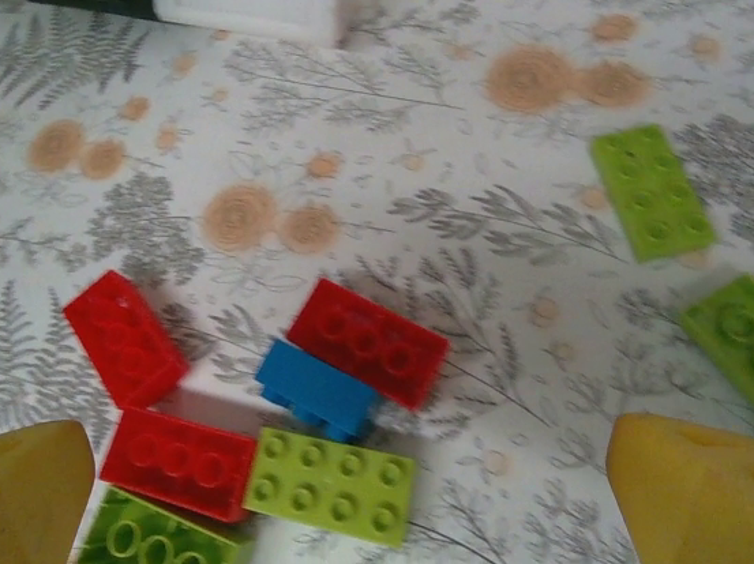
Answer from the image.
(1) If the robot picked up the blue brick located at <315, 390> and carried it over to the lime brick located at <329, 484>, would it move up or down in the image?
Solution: Down.
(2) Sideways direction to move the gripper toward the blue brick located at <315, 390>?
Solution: Left.
